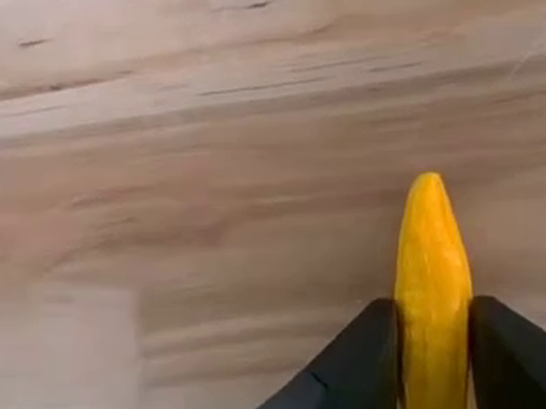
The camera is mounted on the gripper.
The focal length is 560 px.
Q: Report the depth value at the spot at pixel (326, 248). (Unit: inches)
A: 4.7 inches
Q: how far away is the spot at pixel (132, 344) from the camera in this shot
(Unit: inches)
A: 5.0 inches
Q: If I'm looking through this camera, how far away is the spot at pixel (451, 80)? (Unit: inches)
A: 4.8 inches
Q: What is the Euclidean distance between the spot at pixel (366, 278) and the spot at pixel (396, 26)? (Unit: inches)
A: 2.3 inches
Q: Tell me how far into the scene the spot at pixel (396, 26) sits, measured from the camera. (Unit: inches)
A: 5.1 inches
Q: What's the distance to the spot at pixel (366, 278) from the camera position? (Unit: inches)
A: 4.6 inches
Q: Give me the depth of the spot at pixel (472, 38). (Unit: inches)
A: 4.8 inches
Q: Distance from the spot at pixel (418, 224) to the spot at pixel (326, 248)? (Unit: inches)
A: 0.9 inches
